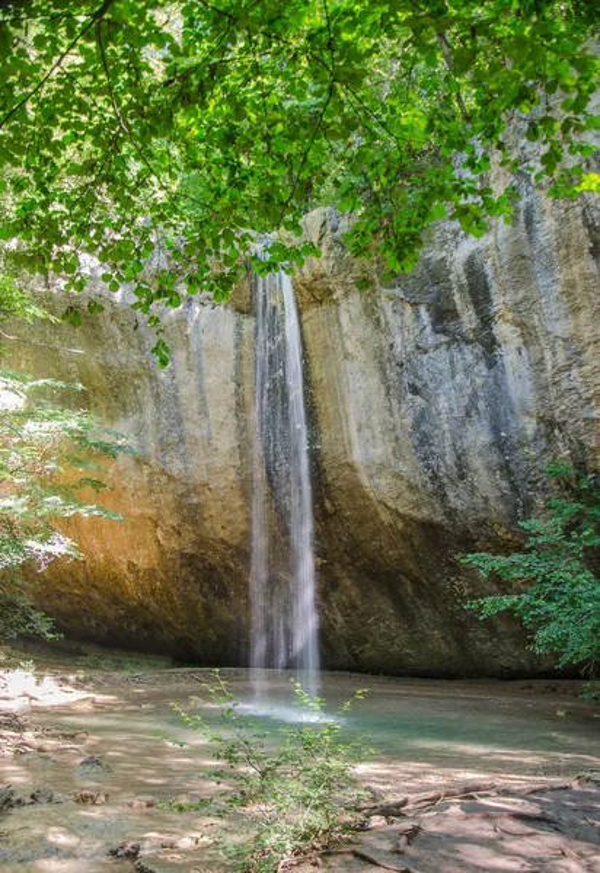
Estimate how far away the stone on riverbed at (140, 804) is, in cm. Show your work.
Endpoints: (127, 805), (157, 801)
Actual span ≈ 20.0 cm
Apparent span = √((157 - 127)² + (805 - 801)²) = 30 px
Focal length ≈ 650 px
Distance from the camera = focal length · actual span / apparent span = 650 · 20.0 / 30 = 433.3 cm
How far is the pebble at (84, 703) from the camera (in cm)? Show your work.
Endpoints: (69, 706), (95, 701)
Actual span ≈ 37.0 cm
Apparent span = √((95 - 69)² + (706 - 701)²) = 26 px
Distance from the camera = focal length · actual span / apparent span = 650 · 37.0 / 26 = 925.0 cm
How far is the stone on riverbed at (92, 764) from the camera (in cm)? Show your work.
Endpoints: (78, 765), (110, 766)
Actual span ≈ 24.9 cm
Apparent span = √((110 - 78)² + (766 - 765)²) = 32 px
Distance from the camera = focal length · actual span / apparent span = 650 · 24.9 / 32 = 505.8 cm
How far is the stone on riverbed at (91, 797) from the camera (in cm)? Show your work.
Endpoints: (73, 796), (107, 800)
Actual span ≈ 22.1 cm
Apparent span = √((107 - 73)² + (800 - 796)²) = 34 px
Distance from the camera = focal length · actual span / apparent span = 650 · 22.1 / 34 = 422.5 cm
